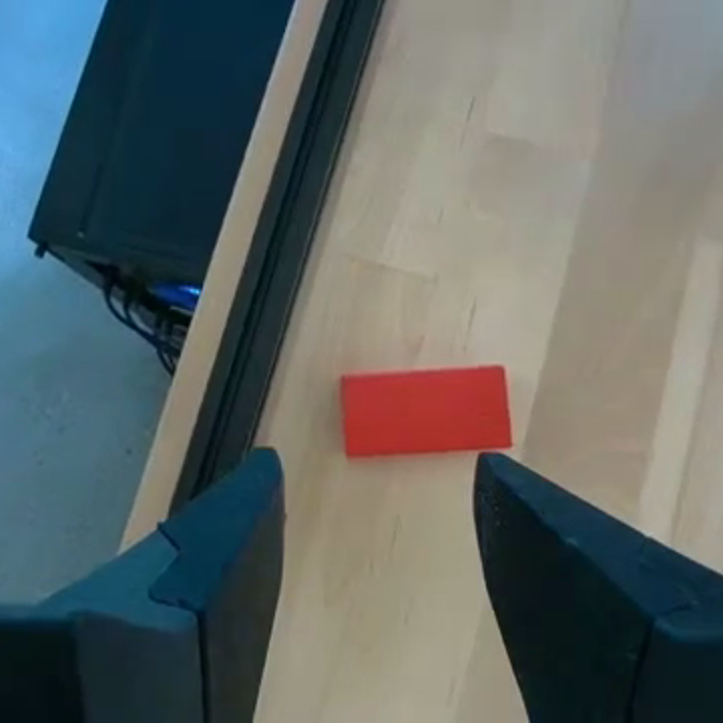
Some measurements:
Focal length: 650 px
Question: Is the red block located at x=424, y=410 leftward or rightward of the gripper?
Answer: Right, I think.

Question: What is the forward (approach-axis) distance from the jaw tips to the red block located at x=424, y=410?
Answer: Still 0.122 meters.

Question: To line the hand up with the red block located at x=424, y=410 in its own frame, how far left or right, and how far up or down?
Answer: You'd move 0.026 meters to the right and 0.040 meters down.

